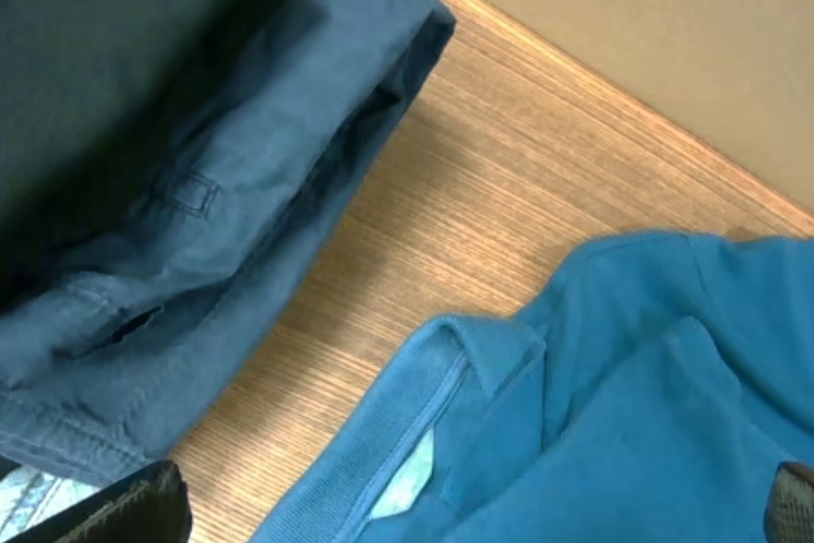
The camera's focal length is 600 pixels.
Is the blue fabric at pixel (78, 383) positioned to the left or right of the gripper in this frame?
left
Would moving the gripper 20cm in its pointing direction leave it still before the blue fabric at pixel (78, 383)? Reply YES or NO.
NO
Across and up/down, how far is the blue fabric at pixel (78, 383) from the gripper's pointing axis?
left: 13.8cm / down: 4.9cm
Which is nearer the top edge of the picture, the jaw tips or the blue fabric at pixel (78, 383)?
the blue fabric at pixel (78, 383)
